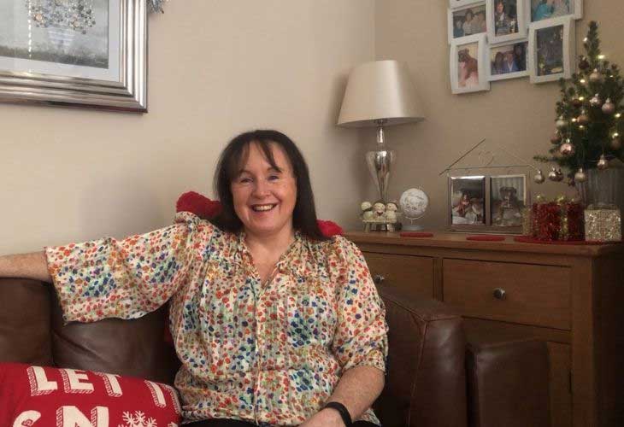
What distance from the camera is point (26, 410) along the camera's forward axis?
1.19 meters

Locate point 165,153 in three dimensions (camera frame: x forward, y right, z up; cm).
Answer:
(205, -50, 21)

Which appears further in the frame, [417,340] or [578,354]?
[578,354]

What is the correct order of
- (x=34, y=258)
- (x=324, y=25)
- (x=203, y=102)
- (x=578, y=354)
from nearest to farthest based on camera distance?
(x=34, y=258), (x=578, y=354), (x=203, y=102), (x=324, y=25)

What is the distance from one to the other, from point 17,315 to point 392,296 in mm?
930

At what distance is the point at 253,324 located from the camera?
1.43m

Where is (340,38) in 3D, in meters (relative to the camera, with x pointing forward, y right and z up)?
(2.68, 0.13, 0.78)

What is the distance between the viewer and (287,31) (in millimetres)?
2451

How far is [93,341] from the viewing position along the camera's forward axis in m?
1.47

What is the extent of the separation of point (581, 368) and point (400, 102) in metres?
1.23

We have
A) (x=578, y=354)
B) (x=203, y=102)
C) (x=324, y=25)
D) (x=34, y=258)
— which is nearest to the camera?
(x=34, y=258)

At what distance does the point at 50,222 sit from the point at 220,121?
0.71 metres

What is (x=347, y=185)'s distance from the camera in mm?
2732

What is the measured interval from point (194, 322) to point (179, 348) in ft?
0.24

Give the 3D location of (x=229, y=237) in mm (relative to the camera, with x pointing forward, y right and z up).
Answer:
(1569, -215, -64)

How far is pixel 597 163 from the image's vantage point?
188cm

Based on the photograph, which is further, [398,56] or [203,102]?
[398,56]

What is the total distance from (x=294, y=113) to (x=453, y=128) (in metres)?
0.68

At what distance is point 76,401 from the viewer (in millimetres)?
1237

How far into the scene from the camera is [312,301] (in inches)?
57.4

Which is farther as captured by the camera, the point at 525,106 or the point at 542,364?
the point at 525,106

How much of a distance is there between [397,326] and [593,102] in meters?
0.96

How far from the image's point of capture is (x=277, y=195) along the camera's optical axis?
153cm
